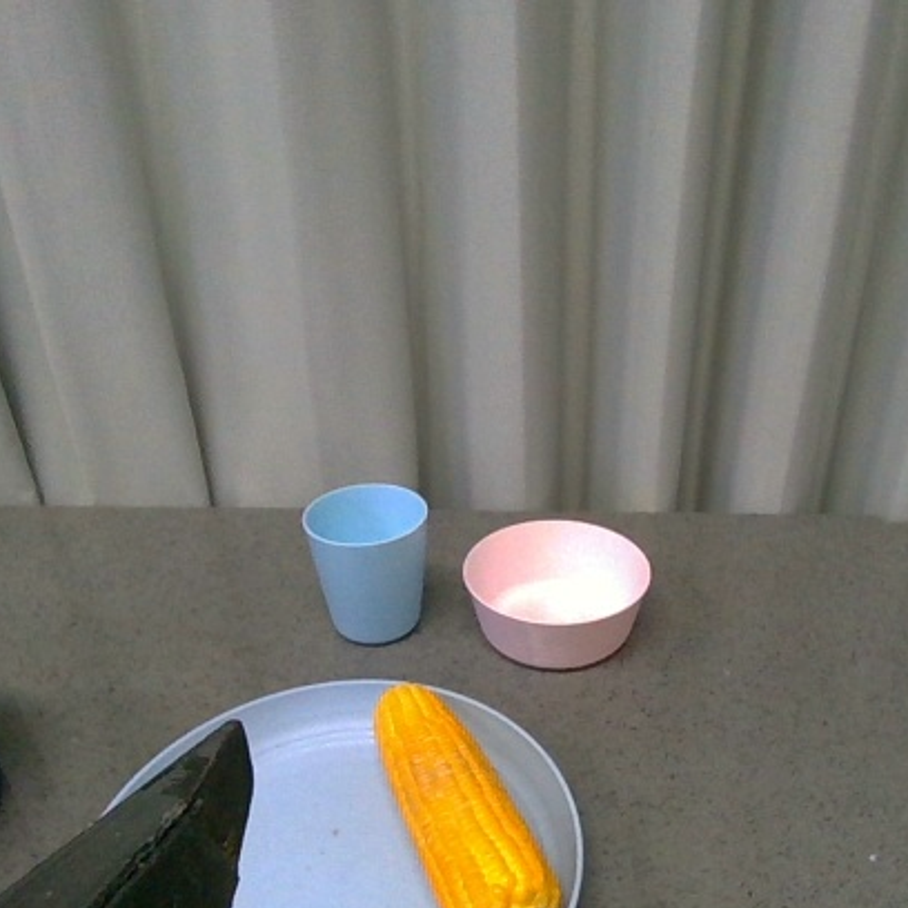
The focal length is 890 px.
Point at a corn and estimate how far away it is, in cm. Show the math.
Location: (492, 880)
Opposite edges: (416, 844), (506, 795)
Apparent size = √((506 - 416)² + (844 - 795)²) = 102 px
Actual size ≈ 4.4 cm
Distance = focal length × actual size / apparent size = 890 × 4.4 / 102 = 38.4 cm
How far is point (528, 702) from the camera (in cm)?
52.4
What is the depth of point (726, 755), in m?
0.484
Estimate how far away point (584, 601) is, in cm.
60.9
